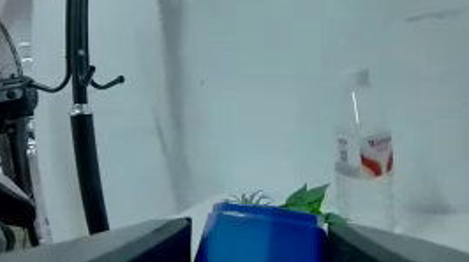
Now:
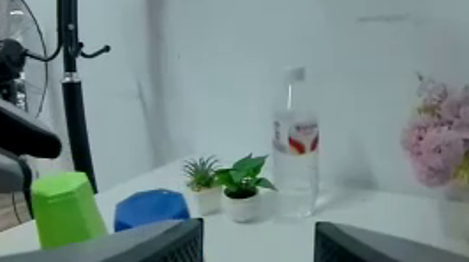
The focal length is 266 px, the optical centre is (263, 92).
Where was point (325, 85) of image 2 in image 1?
[378, 97]
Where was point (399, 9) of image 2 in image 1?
[451, 3]
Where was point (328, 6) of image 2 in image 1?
[372, 8]
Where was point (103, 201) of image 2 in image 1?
hidden
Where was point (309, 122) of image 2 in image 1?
[383, 134]
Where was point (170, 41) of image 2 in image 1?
[190, 67]
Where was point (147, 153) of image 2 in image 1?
[169, 195]
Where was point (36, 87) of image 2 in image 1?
[45, 129]
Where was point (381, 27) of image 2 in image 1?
[434, 24]
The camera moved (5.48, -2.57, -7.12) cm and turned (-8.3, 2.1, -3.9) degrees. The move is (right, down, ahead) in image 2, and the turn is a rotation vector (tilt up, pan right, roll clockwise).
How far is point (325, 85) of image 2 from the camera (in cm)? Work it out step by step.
Same point in image 1: (378, 97)
Lens distortion: too large to triangulate
Estimated depth: about 47.9 cm
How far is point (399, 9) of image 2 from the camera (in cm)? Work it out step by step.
Same point in image 1: (451, 3)
Lens distortion: too large to triangulate
Estimated depth: about 39.9 cm
